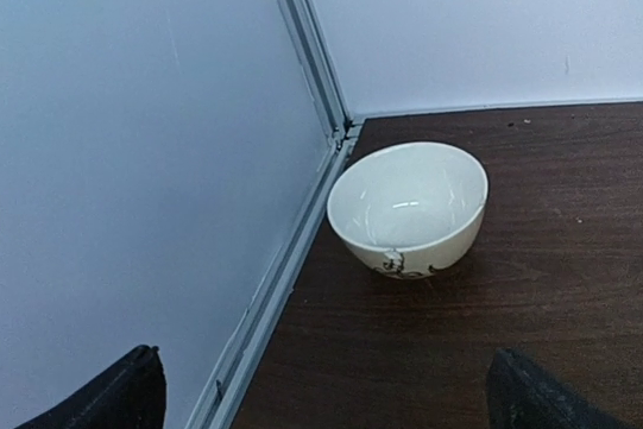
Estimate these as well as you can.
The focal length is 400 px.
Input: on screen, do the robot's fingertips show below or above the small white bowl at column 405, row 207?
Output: In the image, the robot's fingertips are below the small white bowl at column 405, row 207.
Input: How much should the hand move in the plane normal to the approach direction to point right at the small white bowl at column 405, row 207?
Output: To center the small white bowl at column 405, row 207 on the tool axis, the gripper moves 2.6 inches to the right and 3.0 inches down.
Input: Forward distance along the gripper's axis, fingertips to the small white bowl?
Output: The approach-axis offset between the TCP and the small white bowl is 8.7 inches.
